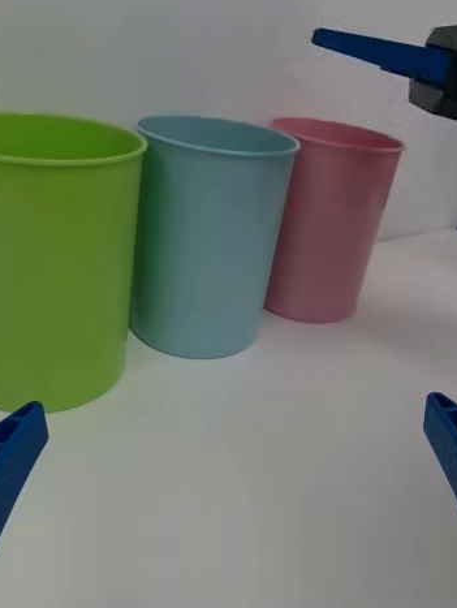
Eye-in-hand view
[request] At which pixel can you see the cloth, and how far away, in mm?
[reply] Not in frame
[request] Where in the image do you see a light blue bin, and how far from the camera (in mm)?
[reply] (210, 238), 458 mm
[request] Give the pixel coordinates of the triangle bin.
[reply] Not in view
